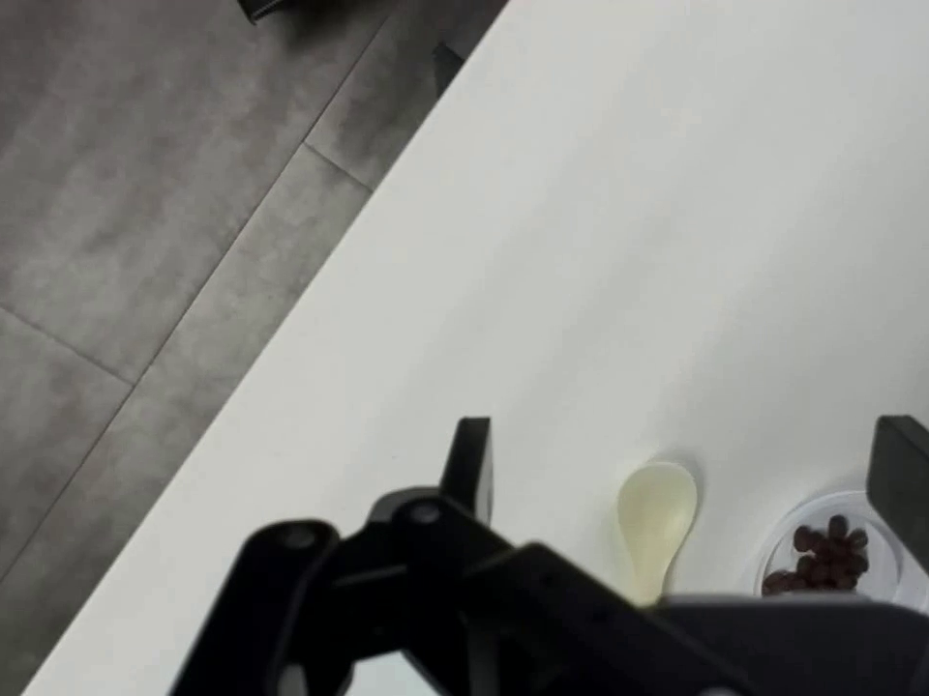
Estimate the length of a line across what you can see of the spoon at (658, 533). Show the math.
Real span ≈ 3.0 cm
Edge pixels: (620, 533), (687, 533)
Span in pixels = 687 - 620 = 67 px
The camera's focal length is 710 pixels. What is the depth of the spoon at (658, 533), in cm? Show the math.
Distance from the camera = focal length × real span / span in pixels = 710 × 3.0 / 67 = 31.8 cm
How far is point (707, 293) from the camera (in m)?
0.30
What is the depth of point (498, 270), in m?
0.29
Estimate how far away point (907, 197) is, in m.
0.31
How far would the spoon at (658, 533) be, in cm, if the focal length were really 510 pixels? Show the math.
Distance from the camera = focal length × real span / span in pixels = 510 × 3.0 / 67 = 22.8 cm
